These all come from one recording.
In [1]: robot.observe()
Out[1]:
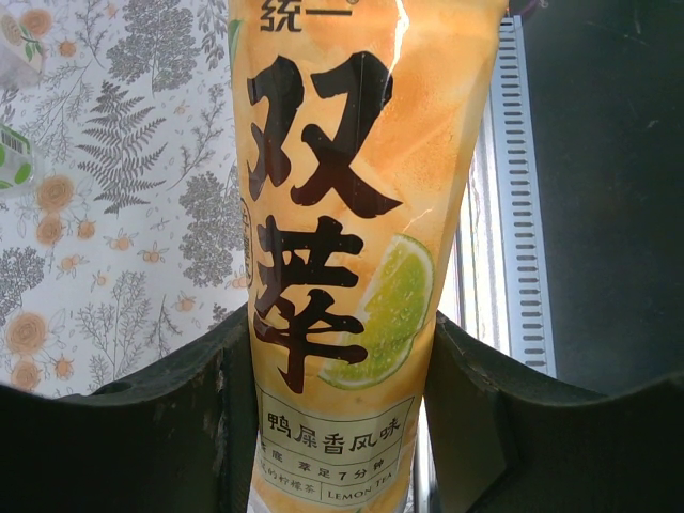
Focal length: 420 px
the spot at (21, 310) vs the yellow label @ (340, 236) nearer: yellow label @ (340, 236)
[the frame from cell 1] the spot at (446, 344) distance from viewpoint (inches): 4.1
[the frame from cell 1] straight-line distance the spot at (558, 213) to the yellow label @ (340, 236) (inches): 15.7
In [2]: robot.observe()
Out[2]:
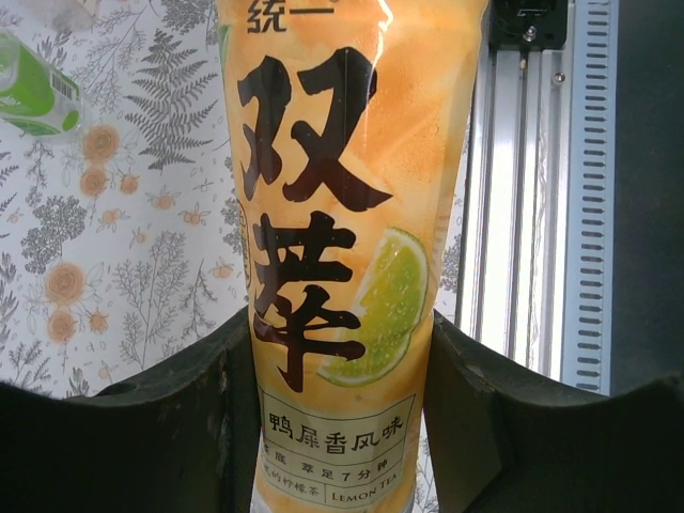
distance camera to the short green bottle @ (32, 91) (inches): 14.0
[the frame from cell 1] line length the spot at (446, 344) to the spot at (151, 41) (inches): 20.4
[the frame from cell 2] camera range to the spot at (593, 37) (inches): 15.8
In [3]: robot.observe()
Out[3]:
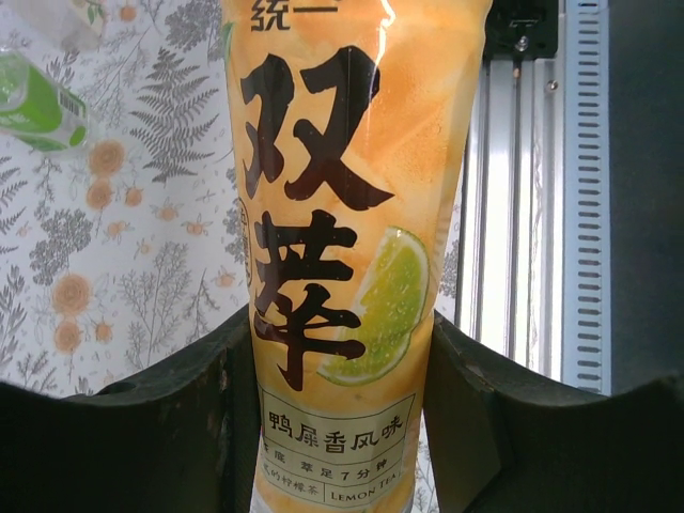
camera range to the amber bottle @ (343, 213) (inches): 3.3
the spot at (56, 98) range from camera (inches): 15.1
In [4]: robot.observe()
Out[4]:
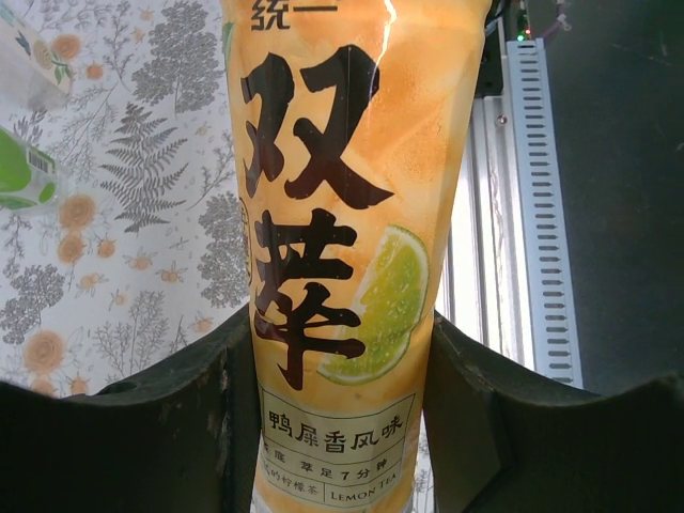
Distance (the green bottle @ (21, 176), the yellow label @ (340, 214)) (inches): 17.0
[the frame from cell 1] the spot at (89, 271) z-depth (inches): 16.6
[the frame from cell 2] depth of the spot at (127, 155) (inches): 16.8
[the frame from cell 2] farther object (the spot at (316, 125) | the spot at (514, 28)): spot at (514, 28)
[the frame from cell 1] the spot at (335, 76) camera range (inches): 2.8
